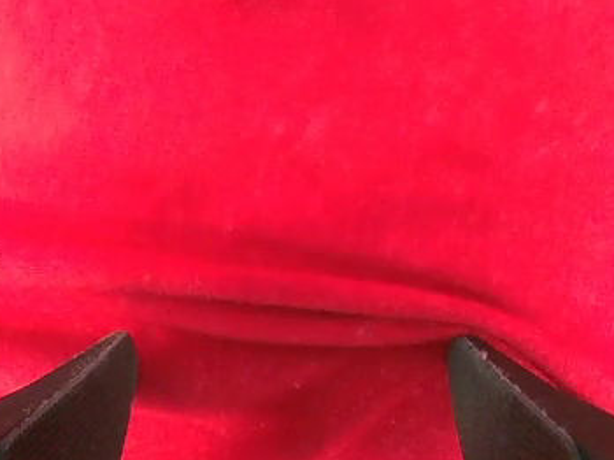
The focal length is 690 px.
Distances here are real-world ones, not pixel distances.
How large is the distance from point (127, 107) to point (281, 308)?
52mm

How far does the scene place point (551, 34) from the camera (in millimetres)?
127

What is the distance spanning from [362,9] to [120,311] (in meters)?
0.081

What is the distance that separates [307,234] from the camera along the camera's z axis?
5.59 inches

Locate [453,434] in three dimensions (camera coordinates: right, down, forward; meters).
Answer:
(0.032, 0.045, 0.151)

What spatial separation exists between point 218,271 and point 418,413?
0.054 meters

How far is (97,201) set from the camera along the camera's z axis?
145 millimetres

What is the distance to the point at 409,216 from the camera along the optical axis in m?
0.139

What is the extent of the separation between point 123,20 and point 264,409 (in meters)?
0.088

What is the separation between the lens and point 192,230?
0.145 metres

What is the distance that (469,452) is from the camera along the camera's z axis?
133 mm

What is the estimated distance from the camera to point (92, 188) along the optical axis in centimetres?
14.5

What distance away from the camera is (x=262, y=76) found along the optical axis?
0.135 metres

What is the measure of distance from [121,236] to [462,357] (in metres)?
0.076

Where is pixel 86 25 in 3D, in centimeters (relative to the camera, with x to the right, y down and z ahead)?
(-4.3, -4.0, 13.6)

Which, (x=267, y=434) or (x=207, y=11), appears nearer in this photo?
(x=207, y=11)

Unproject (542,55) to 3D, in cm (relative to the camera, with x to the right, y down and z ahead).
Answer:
(4.3, -3.2, 12.8)

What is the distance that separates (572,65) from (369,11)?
39mm

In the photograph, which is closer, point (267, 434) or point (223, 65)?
point (223, 65)

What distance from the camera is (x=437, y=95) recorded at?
0.433ft
